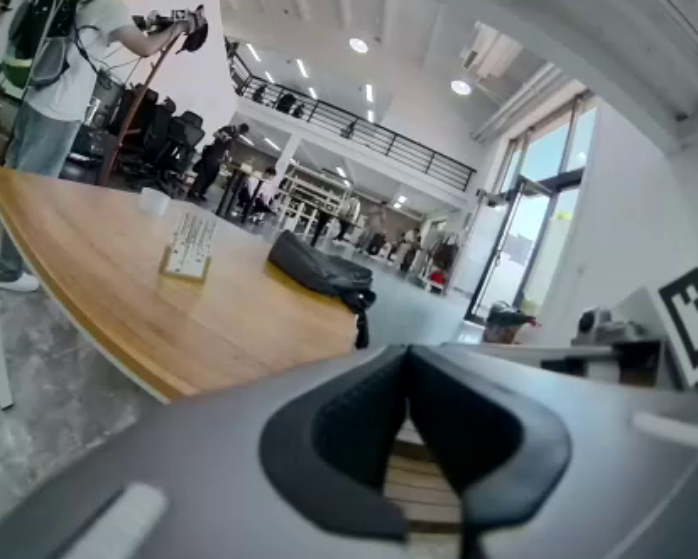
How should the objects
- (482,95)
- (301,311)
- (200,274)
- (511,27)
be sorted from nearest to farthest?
1. (200,274)
2. (301,311)
3. (511,27)
4. (482,95)

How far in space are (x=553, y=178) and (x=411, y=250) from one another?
340.6 cm

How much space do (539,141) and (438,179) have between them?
8.361 ft

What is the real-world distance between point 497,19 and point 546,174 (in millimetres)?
3354

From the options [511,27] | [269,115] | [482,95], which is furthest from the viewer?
[269,115]

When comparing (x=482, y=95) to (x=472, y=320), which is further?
(x=482, y=95)

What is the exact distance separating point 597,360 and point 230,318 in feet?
1.77

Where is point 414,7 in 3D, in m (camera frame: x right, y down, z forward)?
(1.016, -5.024, 2.970)

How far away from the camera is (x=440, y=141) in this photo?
5.42 metres

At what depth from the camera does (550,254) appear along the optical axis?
292.3 cm

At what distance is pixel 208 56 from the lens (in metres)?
2.85

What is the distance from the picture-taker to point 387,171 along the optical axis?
5746 millimetres

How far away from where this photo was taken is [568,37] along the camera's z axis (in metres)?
0.81

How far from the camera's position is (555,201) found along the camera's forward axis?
117.85 inches

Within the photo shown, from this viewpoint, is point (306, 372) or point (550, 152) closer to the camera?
point (306, 372)

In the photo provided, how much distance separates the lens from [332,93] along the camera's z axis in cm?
534.9

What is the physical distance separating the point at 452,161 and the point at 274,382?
21.940 feet

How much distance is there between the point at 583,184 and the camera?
7.025 ft

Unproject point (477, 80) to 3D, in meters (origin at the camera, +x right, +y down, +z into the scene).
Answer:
(2.693, -4.274, 3.968)

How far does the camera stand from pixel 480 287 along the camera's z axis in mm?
3473

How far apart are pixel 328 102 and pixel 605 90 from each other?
20.114 ft

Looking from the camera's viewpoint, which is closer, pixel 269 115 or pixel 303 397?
pixel 303 397

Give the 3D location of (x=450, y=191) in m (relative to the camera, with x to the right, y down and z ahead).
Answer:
(2.453, -2.101, 5.614)
